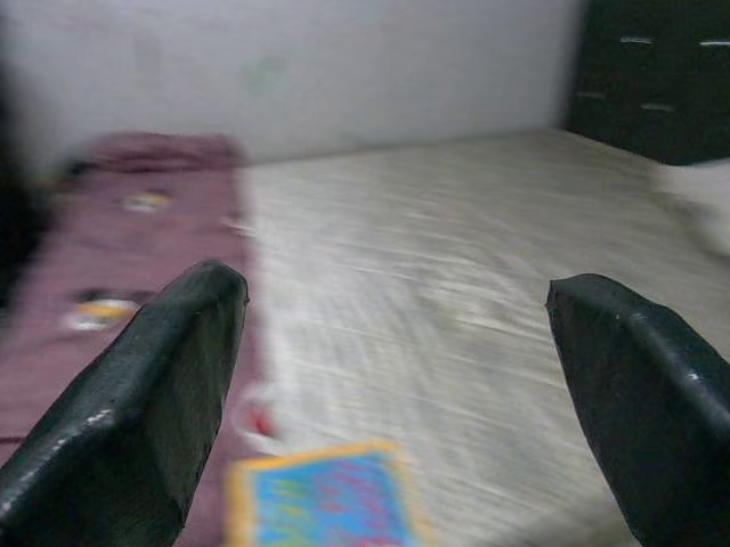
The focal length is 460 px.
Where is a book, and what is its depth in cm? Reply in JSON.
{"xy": [325, 501], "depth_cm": 47.6}
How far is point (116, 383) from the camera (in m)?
0.059
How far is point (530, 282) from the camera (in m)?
0.832
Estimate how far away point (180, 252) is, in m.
0.928
